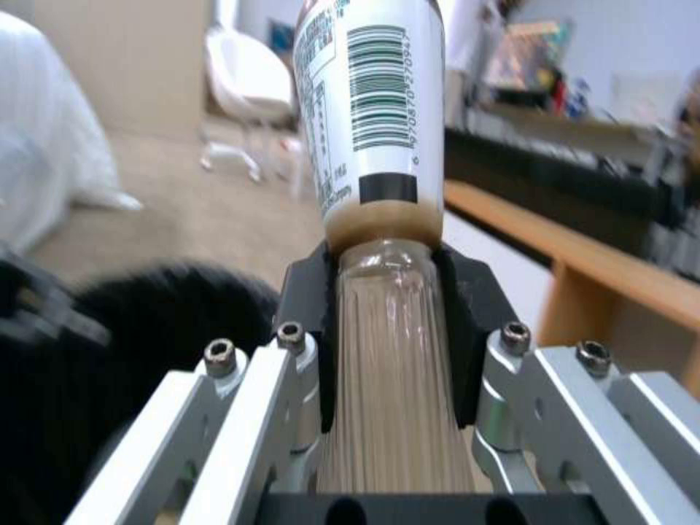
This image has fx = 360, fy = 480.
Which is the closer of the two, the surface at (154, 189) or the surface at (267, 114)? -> The surface at (154, 189)
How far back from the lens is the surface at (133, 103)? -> 3.01 metres
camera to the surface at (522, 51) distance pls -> 2.52 metres
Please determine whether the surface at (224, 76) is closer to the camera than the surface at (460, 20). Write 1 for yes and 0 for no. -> 0
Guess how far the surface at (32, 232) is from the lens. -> 1.22 metres
